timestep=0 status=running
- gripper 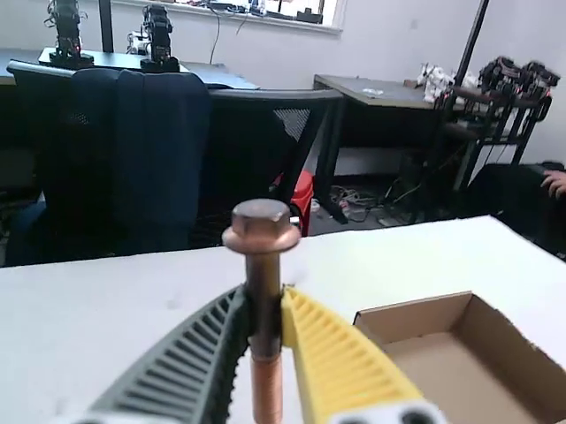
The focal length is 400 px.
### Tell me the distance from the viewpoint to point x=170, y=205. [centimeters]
approx. 58.8 cm

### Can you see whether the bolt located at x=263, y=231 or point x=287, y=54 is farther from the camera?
point x=287, y=54

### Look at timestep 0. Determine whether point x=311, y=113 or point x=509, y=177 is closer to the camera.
point x=311, y=113

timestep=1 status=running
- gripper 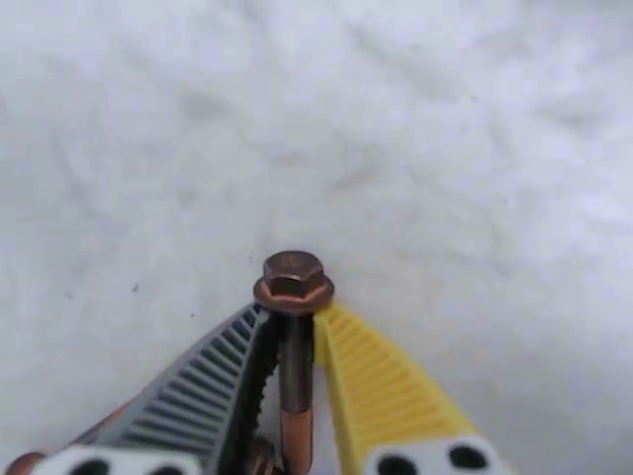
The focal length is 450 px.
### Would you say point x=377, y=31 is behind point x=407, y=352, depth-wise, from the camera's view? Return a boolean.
false

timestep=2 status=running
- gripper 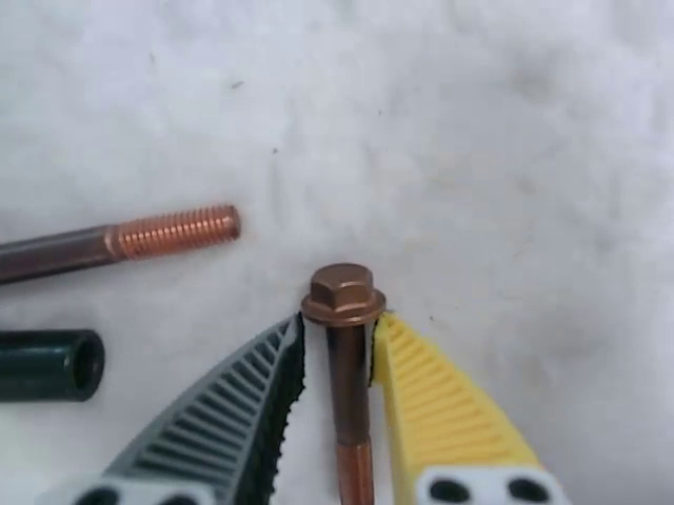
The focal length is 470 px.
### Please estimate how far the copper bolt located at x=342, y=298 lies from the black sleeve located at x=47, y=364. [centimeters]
approx. 7.6 cm

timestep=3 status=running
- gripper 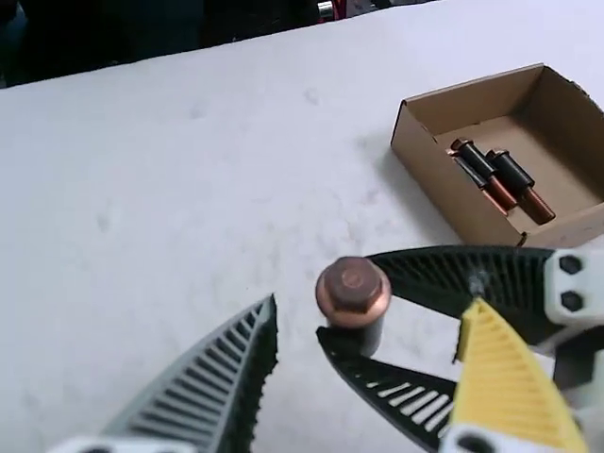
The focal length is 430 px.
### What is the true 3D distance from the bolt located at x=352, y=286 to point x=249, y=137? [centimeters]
approx. 29.8 cm

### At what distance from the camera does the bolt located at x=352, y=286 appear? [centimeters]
approx. 11.3 cm

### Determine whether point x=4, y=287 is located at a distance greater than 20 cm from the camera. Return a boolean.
true

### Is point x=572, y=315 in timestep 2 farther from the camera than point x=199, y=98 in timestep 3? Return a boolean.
false

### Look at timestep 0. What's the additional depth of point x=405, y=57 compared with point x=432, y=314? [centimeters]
approx. 206.3 cm

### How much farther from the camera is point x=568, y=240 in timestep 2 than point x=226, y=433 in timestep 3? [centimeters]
4.4 cm

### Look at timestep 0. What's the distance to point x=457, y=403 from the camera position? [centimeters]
approx. 40.3 cm

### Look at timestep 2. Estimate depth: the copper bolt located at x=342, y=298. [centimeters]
approx. 11.2 cm

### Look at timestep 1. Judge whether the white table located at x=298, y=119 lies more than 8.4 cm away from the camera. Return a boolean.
true

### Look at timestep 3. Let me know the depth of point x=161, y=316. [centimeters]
approx. 28.1 cm

